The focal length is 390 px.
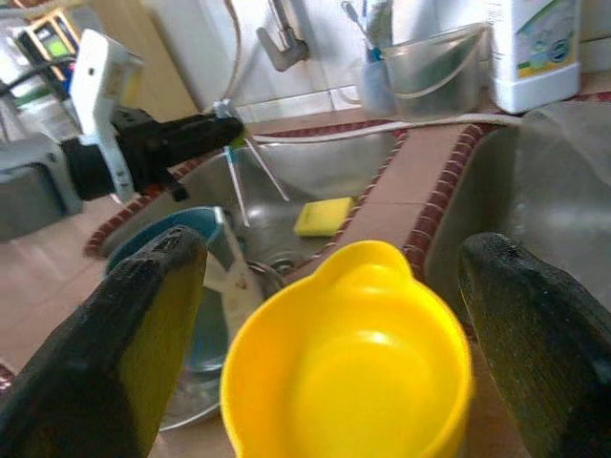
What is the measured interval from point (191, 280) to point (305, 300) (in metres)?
0.132

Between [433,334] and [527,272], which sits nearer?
[527,272]

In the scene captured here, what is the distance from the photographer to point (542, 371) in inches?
2.62

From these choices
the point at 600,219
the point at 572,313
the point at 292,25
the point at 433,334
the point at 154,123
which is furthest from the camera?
the point at 292,25

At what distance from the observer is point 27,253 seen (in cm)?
63.5

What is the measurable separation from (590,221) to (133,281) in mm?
477

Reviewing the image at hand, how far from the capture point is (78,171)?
260 millimetres

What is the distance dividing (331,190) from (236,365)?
48.9 cm

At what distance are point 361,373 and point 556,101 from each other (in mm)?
384

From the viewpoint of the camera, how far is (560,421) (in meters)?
0.063

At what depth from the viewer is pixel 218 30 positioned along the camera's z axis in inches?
26.65

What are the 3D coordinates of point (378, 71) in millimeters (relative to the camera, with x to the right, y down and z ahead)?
(97, -205, 511)

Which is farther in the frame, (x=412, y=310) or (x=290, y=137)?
(x=290, y=137)

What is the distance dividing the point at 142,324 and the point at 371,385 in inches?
6.29

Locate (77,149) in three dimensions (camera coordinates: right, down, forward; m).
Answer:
(-0.155, -0.051, 0.260)

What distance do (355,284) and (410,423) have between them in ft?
0.246

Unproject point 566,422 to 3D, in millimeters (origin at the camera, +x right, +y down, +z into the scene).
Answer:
(42, 32, 62)

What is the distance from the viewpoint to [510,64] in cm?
40.0

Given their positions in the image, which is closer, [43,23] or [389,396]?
[389,396]

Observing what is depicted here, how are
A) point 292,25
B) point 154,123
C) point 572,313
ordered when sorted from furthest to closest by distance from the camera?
point 292,25 > point 154,123 > point 572,313

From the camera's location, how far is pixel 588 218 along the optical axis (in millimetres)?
409

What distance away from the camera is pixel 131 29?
671 millimetres

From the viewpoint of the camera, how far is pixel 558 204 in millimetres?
409
